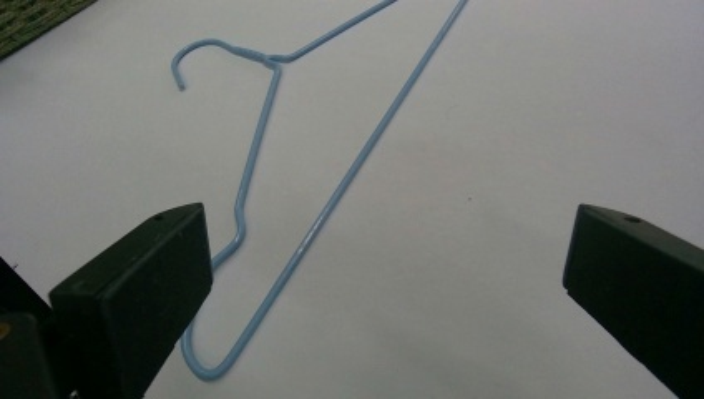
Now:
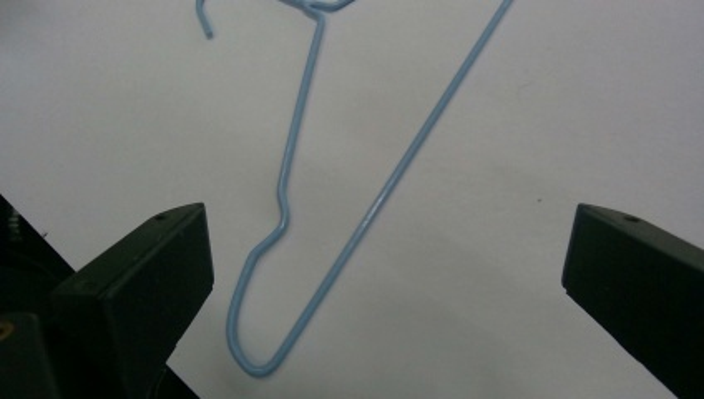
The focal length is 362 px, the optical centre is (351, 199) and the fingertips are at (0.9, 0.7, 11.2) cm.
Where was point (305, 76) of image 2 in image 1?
[263, 114]
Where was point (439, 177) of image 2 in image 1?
[380, 186]
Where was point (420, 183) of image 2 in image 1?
[364, 193]
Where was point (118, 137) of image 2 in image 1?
[94, 176]
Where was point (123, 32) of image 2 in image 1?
[107, 90]
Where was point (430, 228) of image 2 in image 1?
[373, 230]
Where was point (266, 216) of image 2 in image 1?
[223, 232]
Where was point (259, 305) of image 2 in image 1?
[213, 312]
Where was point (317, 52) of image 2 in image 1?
[274, 94]
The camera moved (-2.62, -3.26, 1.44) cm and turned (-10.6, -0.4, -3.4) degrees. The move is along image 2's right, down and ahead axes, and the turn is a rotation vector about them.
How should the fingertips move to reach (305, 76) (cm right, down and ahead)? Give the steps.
Match in image 1: (263, 114)
Lens distortion: small
Without the rotation = (263, 114) rotated by (10.6, 0.4, 3.4) degrees = (268, 34)
Shift in y = 34 - 76 = -42 px
Pixels from centre = 34 - 199 = -165 px
Depth = (focal length * move down - pixels from centre * move ahead) / shift = (362 * (-3.26) - (-165) * 1.44) / (-42) = (-1180.12 - (-237.6)) / (-42) = -942.52 / (-42) = 22.4 cm
Right of the camera = (x - centre x) * depth / focal length = (305 - 351) * 22.4 / 362 = -2.8 cm
Down from the camera = (y - centre y) * depth / focal length = (76 - 199) * 22.4 / 362 = -7.6 cm
Offset = (right, down, depth) - fingertips = (-2.8, -7.6, 22.4) - (0.9, 0.7, 11.2) = (-3.7, -8.3, 11.2) cm
Between the fingers? no
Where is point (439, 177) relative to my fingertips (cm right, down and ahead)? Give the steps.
Match in image 1: (380, 186)
Lens distortion: small
Without the rotation = (380, 186) rotated by (10.6, 0.4, 3.4) degrees = (386, 120)
Shift in y = 120 - 177 = -57 px
Pixels from centre = 120 - 199 = -79 px
Depth = (focal length * move down - pixels from centre * move ahead) / shift = (362 * (-3.26) - (-79) * 1.44) / (-57) = (-1180.12 - (-113.76)) / (-57) = -1066.36 / (-57) = 18.7 cm
Right of the camera = (x - centre x) * depth / focal length = (439 - 351) * 18.7 / 362 = 4.5 cm
Down from the camera = (y - centre y) * depth / focal length = (177 - 199) * 18.7 / 362 = -1.1 cm
Offset = (right, down, depth) - fingertips = (4.5, -1.1, 18.7) - (0.9, 0.7, 11.2) = (3.6, -1.8, 7.5) cm
Between the fingers? no
